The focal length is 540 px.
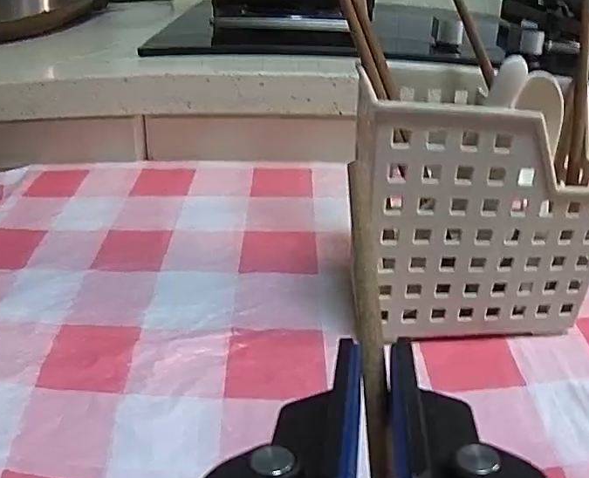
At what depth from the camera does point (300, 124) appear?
1.693 ft

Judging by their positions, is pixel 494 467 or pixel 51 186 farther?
pixel 51 186

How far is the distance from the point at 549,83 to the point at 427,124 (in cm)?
8.3

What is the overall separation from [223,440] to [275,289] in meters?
0.129

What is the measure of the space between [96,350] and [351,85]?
32.1 centimetres

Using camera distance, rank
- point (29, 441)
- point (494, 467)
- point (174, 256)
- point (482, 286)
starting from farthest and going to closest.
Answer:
1. point (174, 256)
2. point (482, 286)
3. point (29, 441)
4. point (494, 467)

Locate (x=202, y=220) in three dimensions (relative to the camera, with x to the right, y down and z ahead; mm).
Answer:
(-77, -15, 443)

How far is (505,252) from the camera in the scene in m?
0.280

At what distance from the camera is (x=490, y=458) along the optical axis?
77 millimetres

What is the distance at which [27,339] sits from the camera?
0.314m

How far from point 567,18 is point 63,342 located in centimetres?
74.3

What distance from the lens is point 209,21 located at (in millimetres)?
666

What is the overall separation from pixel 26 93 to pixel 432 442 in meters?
0.527

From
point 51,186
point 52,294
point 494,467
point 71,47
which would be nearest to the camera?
point 494,467

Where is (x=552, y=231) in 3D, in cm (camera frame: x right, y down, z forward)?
(14.1, -0.4, 27.2)

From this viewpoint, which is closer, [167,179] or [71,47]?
[167,179]

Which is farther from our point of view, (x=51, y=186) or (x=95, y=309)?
(x=51, y=186)

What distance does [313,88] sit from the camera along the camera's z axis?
19.10 inches

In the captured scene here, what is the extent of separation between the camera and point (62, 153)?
53.2 centimetres

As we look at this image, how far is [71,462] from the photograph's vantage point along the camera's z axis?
0.238m

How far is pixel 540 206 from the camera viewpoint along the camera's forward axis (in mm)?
263

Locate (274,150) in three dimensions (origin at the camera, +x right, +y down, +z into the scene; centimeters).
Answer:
(-2.1, -8.8, 53.4)

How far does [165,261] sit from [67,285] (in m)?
0.076
